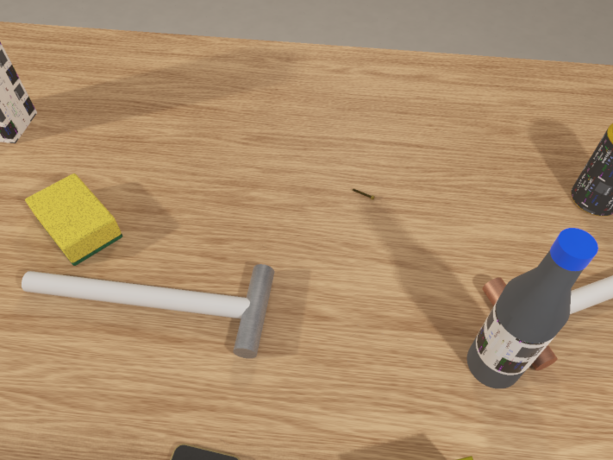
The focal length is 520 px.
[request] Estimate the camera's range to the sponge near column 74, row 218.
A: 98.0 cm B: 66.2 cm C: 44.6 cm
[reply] B
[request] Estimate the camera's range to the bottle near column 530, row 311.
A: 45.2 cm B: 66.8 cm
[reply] A
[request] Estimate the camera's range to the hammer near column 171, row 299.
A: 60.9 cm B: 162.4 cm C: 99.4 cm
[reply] A
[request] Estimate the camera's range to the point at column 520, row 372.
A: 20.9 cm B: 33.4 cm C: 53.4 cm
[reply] C
